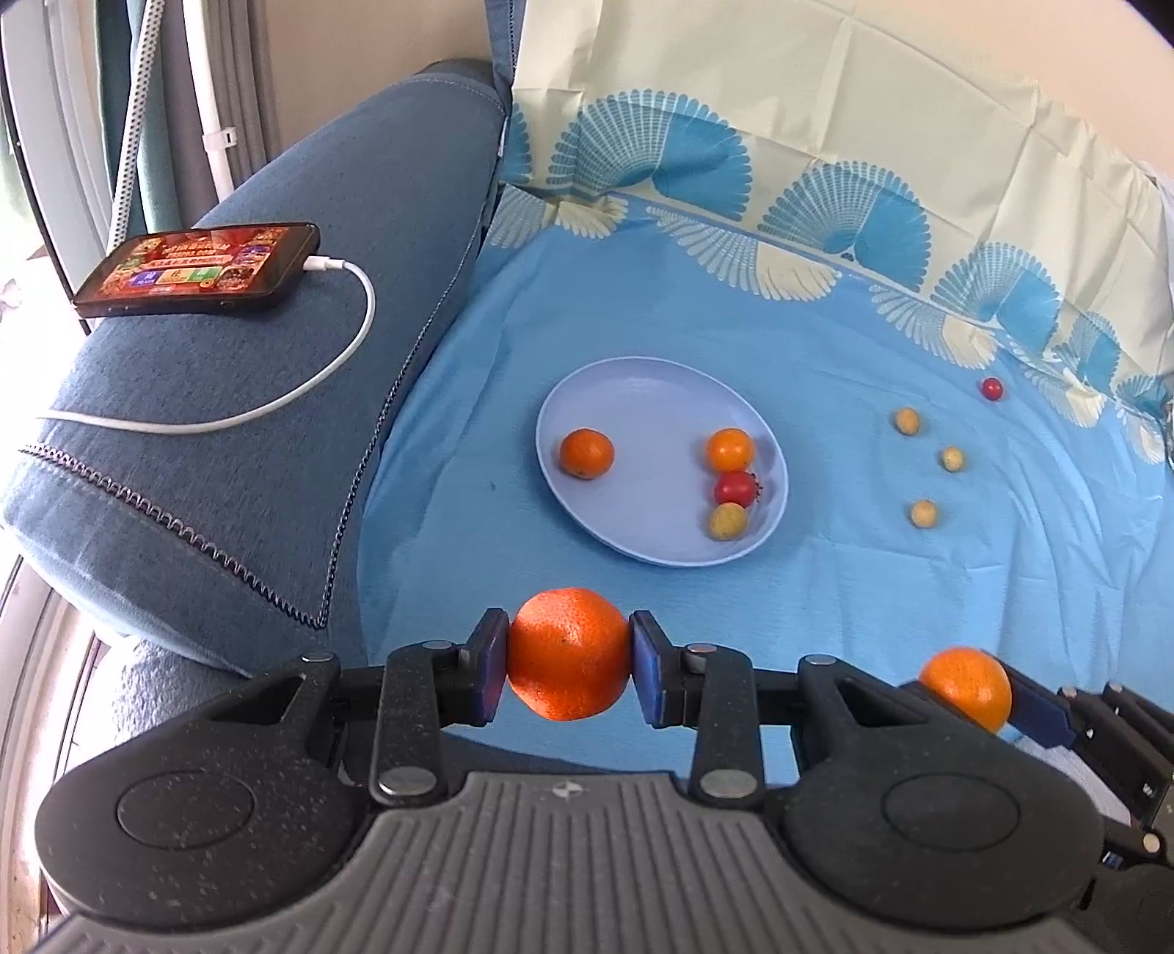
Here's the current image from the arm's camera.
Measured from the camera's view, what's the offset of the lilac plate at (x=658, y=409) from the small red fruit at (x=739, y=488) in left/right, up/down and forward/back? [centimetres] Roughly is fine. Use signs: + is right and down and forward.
(-5, -6, +5)
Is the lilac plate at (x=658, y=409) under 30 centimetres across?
yes
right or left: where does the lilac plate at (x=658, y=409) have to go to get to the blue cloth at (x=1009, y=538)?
right
